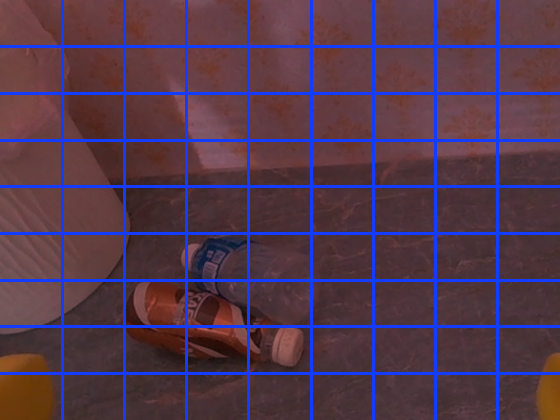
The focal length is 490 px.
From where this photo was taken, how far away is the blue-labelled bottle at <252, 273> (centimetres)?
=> 42.9
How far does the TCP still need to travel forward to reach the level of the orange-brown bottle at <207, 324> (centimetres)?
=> 26.2
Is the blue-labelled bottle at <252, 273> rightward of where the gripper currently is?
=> no
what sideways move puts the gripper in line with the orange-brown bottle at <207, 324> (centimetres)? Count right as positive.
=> -7.5
